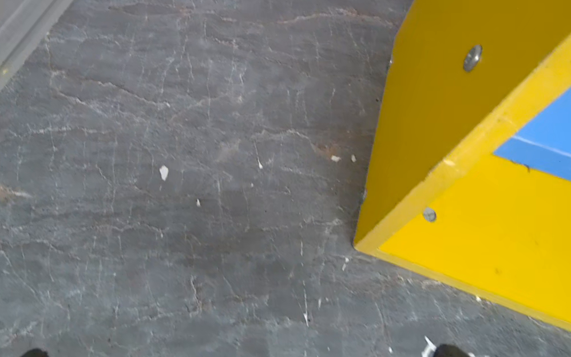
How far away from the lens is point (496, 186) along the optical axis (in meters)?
0.30

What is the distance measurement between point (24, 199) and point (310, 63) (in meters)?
0.25

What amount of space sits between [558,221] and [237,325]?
0.23m

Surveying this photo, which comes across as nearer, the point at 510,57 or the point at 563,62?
the point at 563,62

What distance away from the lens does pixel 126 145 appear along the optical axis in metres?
0.28

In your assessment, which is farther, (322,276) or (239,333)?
(322,276)

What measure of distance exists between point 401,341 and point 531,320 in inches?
3.53

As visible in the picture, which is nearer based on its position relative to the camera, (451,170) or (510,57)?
(510,57)

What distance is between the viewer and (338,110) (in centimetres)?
32.3

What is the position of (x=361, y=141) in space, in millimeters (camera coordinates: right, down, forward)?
(58, -29, 313)

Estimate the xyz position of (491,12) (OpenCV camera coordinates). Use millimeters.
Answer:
(84, -65, 167)

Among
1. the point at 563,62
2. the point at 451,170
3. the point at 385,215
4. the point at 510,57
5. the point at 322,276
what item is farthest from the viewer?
the point at 322,276

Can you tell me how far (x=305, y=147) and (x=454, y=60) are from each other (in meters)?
0.13

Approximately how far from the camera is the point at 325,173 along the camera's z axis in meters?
0.29

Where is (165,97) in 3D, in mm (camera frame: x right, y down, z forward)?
(-99, -62, 300)

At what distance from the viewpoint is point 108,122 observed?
11.14 inches

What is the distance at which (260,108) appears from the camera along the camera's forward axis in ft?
1.02

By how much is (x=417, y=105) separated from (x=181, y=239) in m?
0.17

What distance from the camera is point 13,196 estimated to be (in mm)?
247

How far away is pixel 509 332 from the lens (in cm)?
26.9

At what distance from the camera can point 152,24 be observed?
33.1cm

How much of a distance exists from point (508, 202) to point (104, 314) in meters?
0.28

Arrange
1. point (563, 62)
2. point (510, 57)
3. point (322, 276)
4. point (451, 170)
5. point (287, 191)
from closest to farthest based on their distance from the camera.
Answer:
point (563, 62) → point (510, 57) → point (451, 170) → point (322, 276) → point (287, 191)
